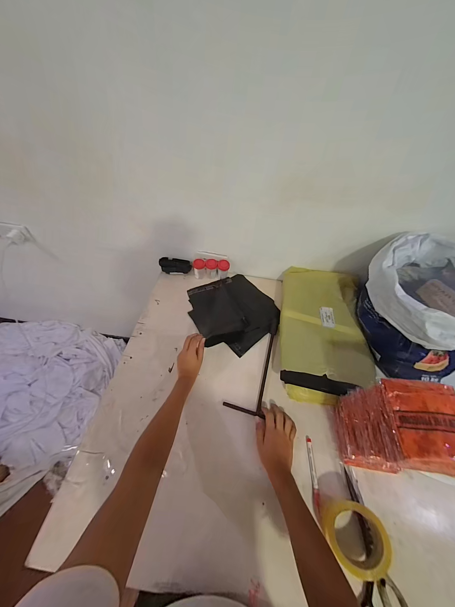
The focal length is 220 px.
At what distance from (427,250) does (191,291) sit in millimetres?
716

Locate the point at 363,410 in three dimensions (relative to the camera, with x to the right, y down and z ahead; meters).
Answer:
(0.287, 0.225, 0.463)

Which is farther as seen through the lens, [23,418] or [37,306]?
[37,306]

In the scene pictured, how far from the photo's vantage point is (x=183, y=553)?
418 mm

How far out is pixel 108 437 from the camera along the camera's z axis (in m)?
0.514

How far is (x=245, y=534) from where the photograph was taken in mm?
437

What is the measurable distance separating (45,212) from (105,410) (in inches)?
49.62

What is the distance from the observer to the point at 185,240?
87.0 cm

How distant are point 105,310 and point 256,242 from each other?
1249mm

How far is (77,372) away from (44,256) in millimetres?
698

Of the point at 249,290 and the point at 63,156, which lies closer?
the point at 249,290

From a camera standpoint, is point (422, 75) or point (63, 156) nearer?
point (422, 75)

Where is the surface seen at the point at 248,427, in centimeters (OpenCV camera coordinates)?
(5.2, 30.5, 54.0)

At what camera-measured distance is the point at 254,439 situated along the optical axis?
20.73 inches

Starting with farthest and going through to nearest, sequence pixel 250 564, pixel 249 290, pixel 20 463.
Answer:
pixel 20 463 → pixel 249 290 → pixel 250 564

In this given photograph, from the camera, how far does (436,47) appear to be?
1.381 ft

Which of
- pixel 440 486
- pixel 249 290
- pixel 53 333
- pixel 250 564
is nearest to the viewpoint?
pixel 250 564

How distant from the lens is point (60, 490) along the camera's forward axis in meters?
0.447

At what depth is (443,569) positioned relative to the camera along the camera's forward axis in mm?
427

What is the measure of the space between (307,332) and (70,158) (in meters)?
1.444

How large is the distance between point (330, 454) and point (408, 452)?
229 mm

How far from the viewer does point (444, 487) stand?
0.496 metres

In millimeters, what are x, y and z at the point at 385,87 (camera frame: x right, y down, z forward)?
(352, -483, 491)
